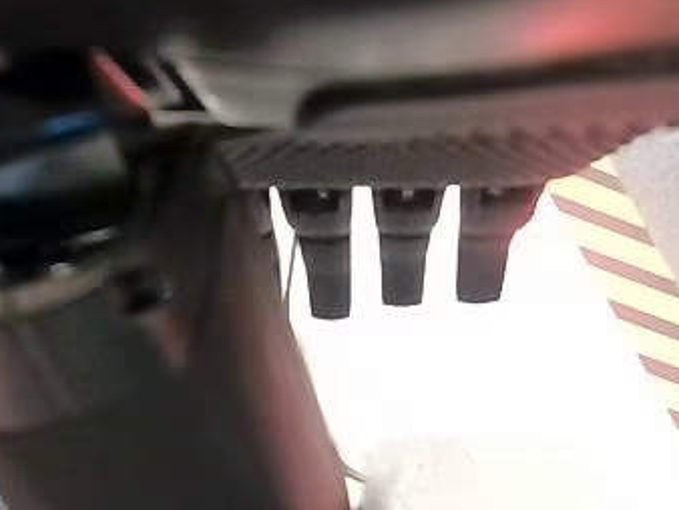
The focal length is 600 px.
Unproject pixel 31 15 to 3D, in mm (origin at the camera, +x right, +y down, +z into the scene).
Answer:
(-23, -18, 49)

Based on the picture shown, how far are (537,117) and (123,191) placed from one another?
0.128 feet

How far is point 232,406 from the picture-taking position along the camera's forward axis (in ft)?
0.201

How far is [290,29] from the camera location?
50 mm

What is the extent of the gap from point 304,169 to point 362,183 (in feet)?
0.038

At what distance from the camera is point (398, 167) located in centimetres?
7.3

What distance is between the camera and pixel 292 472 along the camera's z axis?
0.069 meters

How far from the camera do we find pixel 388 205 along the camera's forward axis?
0.431 feet

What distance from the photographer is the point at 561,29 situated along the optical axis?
0.050 m

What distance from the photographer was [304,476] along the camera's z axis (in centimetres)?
7.1

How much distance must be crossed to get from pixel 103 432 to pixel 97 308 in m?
0.014

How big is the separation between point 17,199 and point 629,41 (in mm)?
53

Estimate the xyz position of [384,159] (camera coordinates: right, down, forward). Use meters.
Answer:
(0.005, -0.011, 0.071)

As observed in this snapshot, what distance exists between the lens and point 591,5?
4.9cm

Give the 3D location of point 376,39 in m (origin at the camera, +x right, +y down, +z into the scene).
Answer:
(0.003, -0.017, 0.051)

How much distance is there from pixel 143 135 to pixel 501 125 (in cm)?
3.4

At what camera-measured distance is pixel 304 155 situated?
0.218 feet

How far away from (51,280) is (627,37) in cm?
5.1
